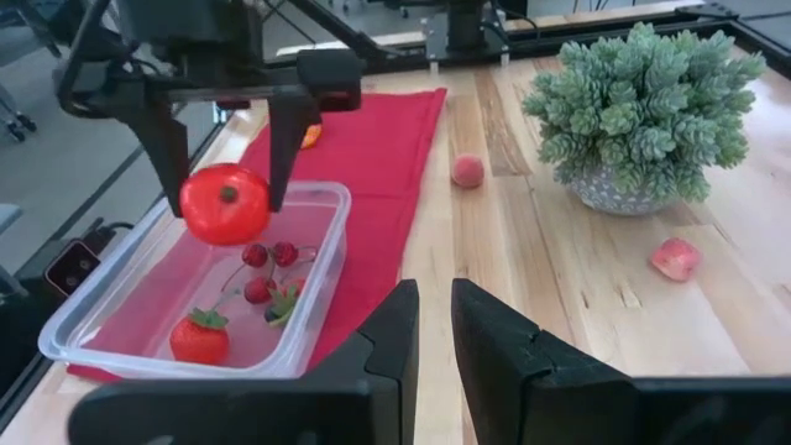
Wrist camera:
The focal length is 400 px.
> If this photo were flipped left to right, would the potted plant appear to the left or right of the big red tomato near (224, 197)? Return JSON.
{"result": "left"}
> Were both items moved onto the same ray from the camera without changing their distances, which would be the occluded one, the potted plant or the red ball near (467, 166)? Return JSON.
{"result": "the red ball"}
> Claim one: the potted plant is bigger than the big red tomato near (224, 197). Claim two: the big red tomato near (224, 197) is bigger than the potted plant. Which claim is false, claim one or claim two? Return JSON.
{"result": "claim two"}
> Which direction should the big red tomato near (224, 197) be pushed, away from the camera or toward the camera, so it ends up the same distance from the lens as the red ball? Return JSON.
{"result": "away from the camera"}
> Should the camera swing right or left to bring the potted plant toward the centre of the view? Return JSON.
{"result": "right"}
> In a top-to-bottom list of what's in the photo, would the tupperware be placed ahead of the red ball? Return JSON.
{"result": "no"}
